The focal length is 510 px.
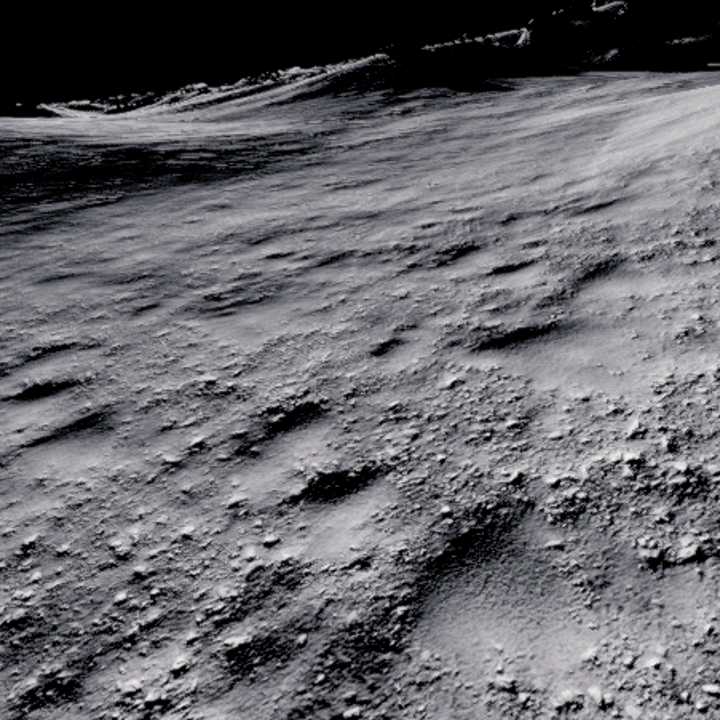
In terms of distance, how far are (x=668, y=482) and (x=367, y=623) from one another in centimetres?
199

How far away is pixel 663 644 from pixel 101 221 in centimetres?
1351

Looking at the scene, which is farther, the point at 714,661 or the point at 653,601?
the point at 653,601

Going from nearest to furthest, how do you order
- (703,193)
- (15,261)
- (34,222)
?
(703,193), (15,261), (34,222)

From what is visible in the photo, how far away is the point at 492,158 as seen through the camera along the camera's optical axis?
12389 millimetres

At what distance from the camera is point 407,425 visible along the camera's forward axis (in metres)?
4.29

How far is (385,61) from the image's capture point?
113 feet

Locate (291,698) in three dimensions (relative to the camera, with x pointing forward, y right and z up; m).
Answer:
(2.69, -0.32, -1.65)

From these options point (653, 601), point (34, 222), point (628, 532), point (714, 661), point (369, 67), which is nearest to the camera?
point (714, 661)

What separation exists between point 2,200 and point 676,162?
16.9m

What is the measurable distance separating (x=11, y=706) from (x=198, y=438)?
6.98ft

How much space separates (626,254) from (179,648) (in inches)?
239

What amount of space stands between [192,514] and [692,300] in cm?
489

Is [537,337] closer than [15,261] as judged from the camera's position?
Yes

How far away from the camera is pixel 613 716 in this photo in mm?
2221

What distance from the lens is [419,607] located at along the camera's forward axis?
288 centimetres

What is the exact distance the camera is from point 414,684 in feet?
8.44

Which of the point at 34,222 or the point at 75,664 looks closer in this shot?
the point at 75,664

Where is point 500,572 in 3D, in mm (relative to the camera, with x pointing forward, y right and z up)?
(2916, 806, -1186)

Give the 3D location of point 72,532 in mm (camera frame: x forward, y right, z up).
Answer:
(4080, -2097, -1249)

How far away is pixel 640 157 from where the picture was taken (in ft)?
31.0

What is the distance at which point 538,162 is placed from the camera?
1124 centimetres

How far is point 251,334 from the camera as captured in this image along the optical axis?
21.0 feet
